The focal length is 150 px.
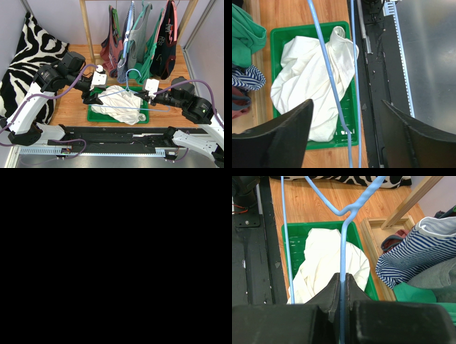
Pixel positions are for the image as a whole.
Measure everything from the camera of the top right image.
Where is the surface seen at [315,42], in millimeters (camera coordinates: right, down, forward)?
(-85, -126, 466)

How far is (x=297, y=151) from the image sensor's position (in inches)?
4.07

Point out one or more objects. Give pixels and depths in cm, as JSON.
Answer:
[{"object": "green tray", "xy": [279, 38], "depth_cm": 50.3}]

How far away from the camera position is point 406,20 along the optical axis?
1.711 ft

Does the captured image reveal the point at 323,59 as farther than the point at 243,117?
No

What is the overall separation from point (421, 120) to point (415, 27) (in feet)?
1.036

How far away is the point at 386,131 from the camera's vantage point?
0.119 m

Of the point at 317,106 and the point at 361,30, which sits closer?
the point at 317,106

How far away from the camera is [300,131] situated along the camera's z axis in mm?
108

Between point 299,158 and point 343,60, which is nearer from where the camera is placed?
point 299,158

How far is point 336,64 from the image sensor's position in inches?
17.50

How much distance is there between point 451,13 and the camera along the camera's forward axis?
518 millimetres

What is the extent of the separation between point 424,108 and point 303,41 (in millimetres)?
431

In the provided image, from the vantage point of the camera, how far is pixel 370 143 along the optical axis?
0.484 metres

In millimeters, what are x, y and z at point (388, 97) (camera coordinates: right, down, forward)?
(144, 45, 493)

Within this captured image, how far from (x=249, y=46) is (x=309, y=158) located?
39.3cm

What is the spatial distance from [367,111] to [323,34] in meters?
0.299

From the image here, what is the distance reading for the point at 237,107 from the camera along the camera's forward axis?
34.0cm
